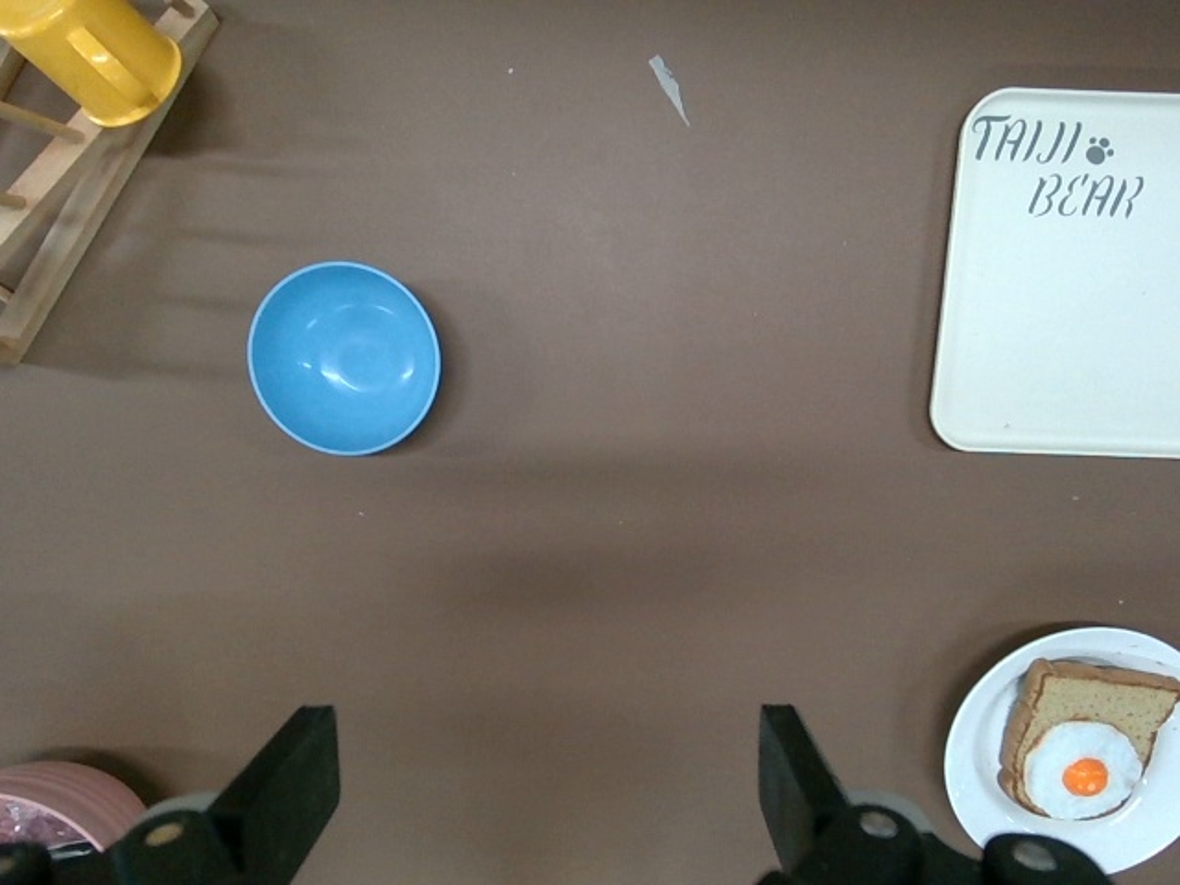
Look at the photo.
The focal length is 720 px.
Side to side, the width of the fried egg near (1083, 769) is about 9.3 cm.
